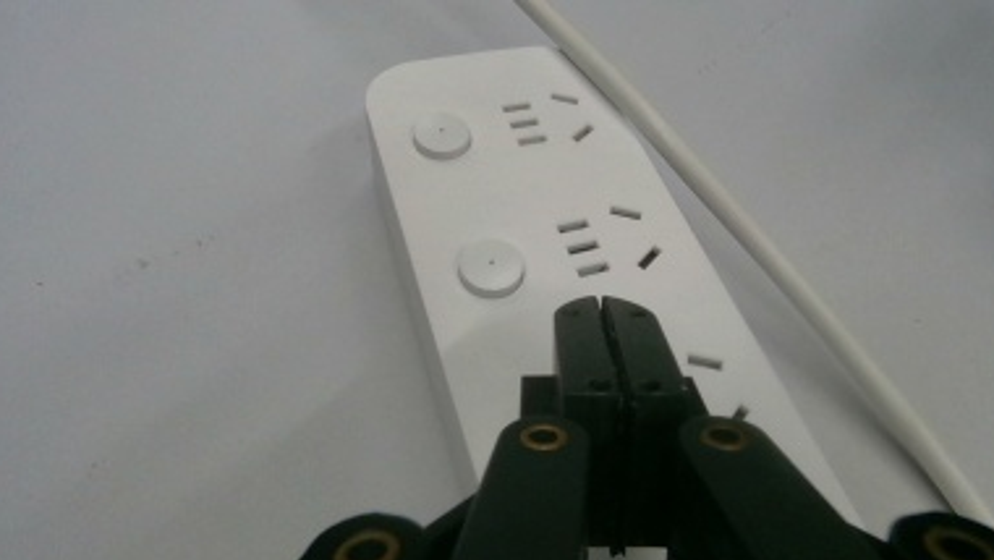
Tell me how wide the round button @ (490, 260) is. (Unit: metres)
Approximately 0.014 metres.
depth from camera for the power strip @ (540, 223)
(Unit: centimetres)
Approximately 13.5 centimetres.
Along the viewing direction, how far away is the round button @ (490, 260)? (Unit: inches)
Approximately 5.0 inches.
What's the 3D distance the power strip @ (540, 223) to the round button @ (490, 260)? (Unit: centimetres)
Approximately 1.7 centimetres.
